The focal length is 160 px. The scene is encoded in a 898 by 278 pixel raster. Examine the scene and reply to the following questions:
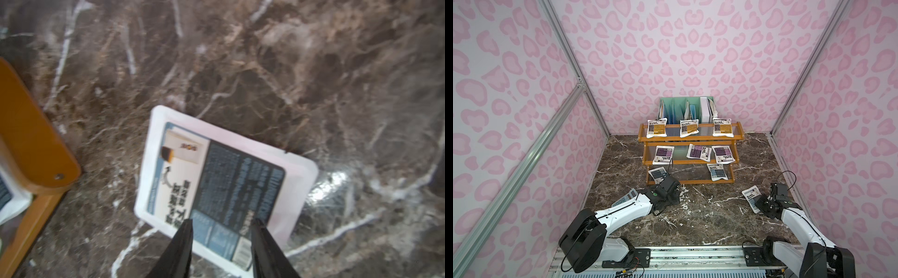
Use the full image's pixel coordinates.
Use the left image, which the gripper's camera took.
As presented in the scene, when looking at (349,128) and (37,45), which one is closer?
(349,128)

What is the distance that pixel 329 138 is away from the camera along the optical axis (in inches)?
4.02

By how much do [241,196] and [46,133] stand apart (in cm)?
21.0

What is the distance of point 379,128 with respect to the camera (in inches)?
3.72

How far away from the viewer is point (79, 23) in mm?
155

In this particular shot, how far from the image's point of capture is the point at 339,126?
100 millimetres

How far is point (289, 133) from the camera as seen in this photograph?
0.356 feet

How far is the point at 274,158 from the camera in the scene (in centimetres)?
10.3

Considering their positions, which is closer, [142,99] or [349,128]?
[349,128]

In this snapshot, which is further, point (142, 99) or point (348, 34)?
point (142, 99)

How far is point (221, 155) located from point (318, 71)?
0.269ft

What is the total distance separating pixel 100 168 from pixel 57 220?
0.103m

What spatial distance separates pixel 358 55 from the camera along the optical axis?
0.095m

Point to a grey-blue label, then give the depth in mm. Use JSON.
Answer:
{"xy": [216, 173], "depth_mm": 114}

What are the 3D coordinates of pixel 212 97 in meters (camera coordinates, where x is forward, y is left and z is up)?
(0.122, 0.007, 0.030)

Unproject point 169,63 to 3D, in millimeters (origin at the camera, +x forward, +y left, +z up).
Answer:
(131, 43, 59)

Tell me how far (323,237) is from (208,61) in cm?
14.4

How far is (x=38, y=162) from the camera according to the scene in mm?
142
